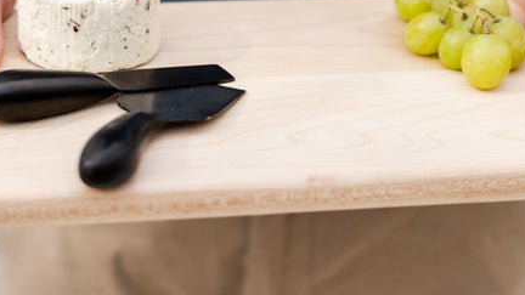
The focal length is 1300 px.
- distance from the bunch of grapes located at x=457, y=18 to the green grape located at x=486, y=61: 2.4 inches
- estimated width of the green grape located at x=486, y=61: 1.0 inches
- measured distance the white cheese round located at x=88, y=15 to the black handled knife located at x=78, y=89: 1.8 inches
